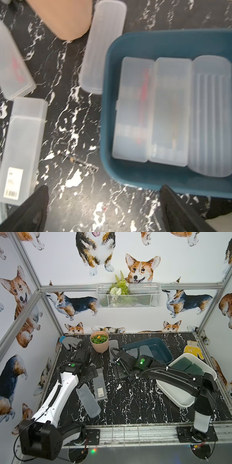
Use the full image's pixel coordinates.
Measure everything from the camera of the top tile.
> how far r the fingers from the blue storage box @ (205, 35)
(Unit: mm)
291 mm
